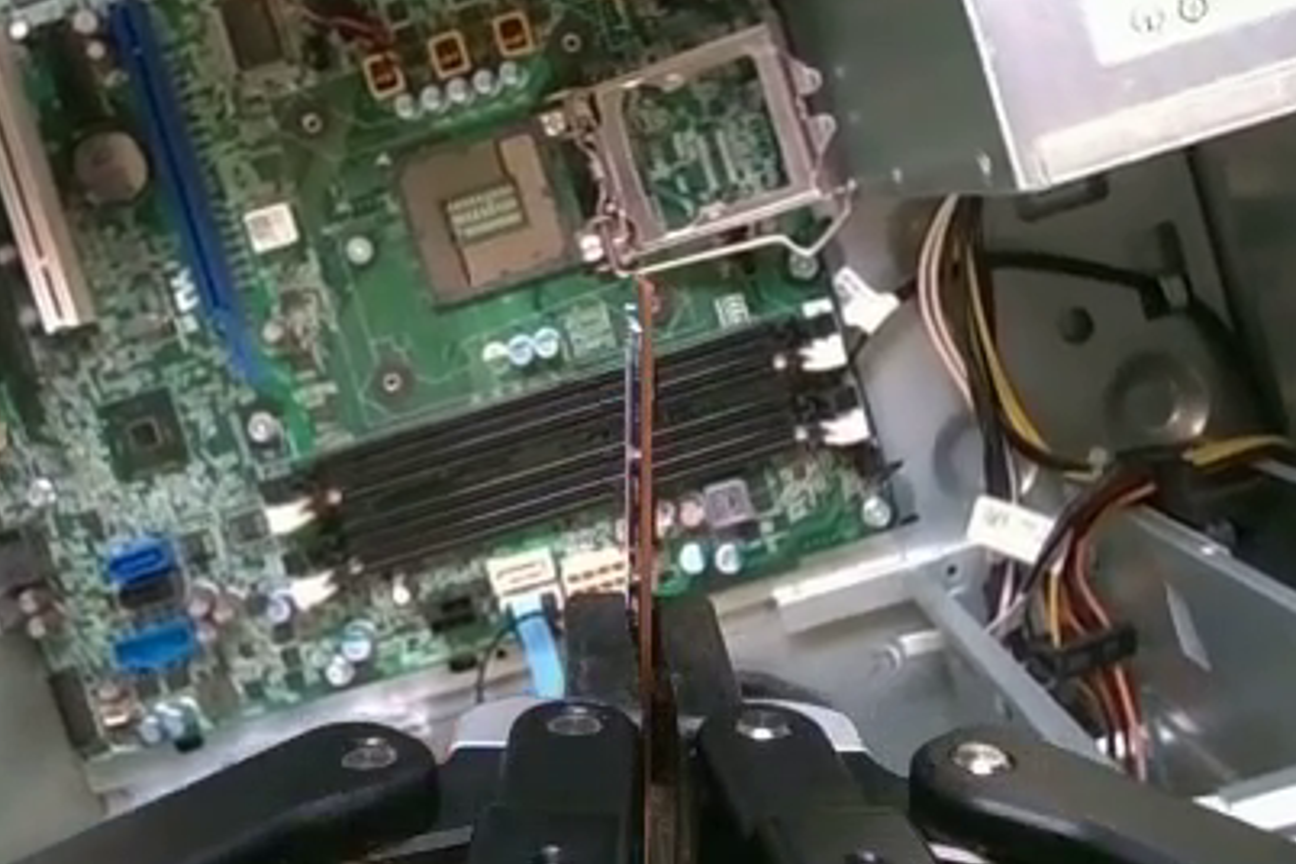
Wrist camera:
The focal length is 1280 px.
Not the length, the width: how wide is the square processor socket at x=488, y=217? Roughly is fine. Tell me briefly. Edge to edge, the square processor socket at x=488, y=217 spans 4 cm.
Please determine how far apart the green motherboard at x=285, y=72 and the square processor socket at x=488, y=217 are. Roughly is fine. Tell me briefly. From the green motherboard at x=285, y=72 to the square processor socket at x=488, y=217 it is 7 cm.
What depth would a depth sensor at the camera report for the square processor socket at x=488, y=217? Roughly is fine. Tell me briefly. The depth of the square processor socket at x=488, y=217 is 35 cm.
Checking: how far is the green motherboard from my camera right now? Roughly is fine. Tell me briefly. The range from the camera to the green motherboard is 35 cm.
